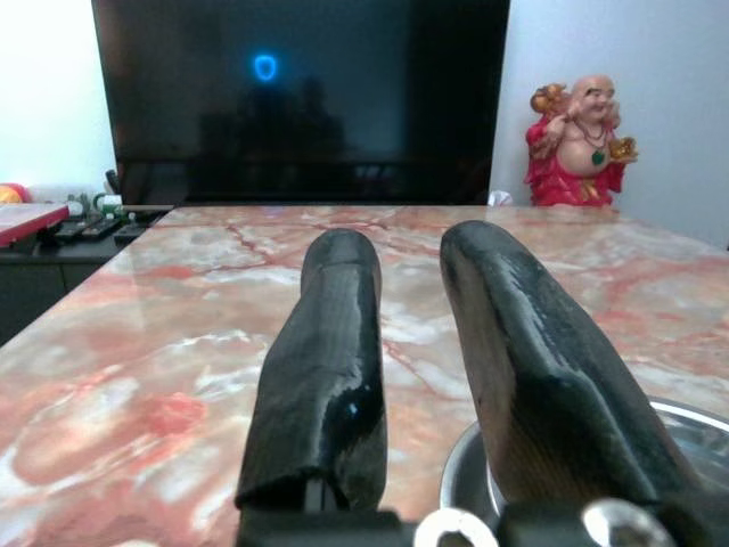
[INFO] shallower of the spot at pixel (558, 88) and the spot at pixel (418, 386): the spot at pixel (418, 386)
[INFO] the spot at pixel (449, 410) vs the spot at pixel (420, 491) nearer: the spot at pixel (420, 491)
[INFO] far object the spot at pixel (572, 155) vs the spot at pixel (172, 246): the spot at pixel (572, 155)
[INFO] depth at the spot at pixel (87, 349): 382 mm
